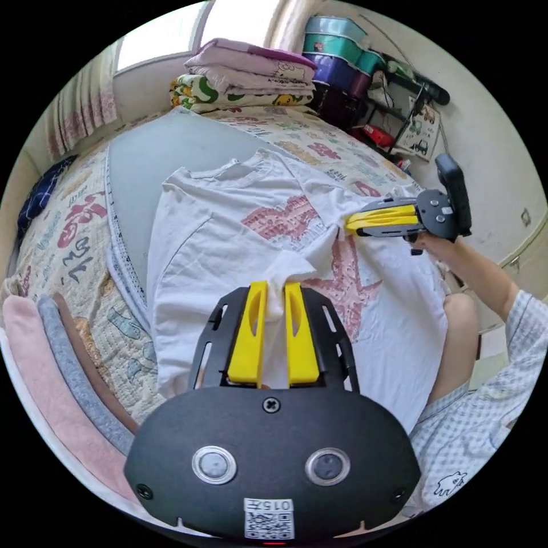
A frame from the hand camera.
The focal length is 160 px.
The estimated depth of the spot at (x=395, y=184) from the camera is 553 millimetres.
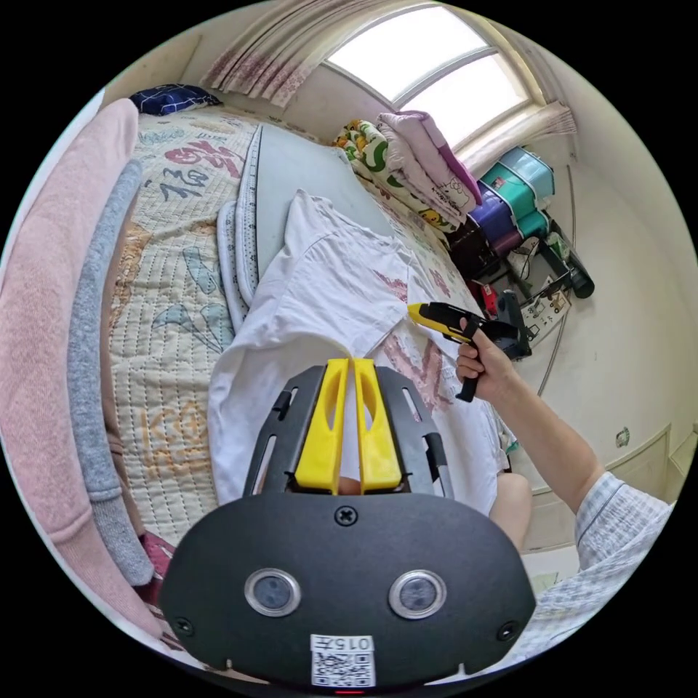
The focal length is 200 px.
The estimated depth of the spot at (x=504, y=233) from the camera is 1401 millimetres.
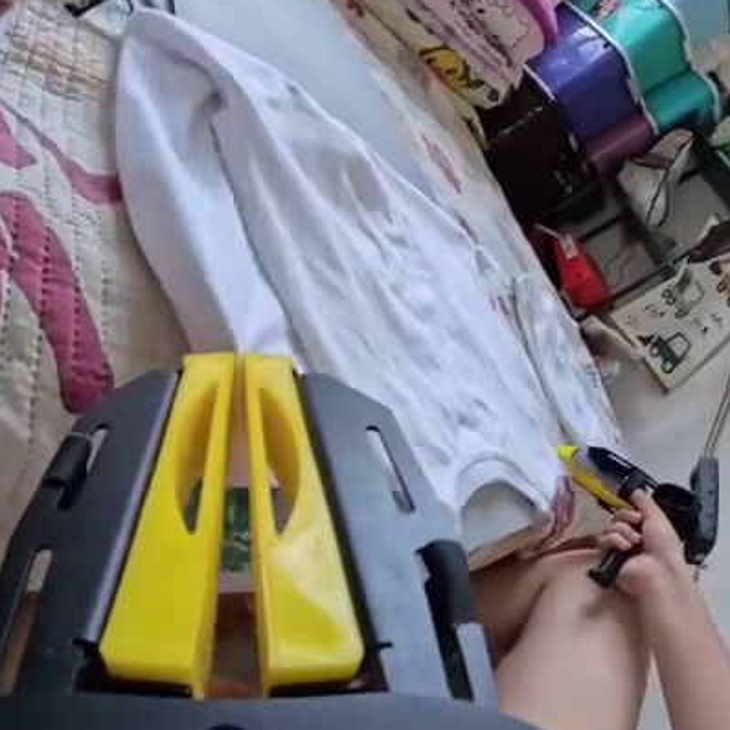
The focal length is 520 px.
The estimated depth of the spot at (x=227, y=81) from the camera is 294 millimetres.
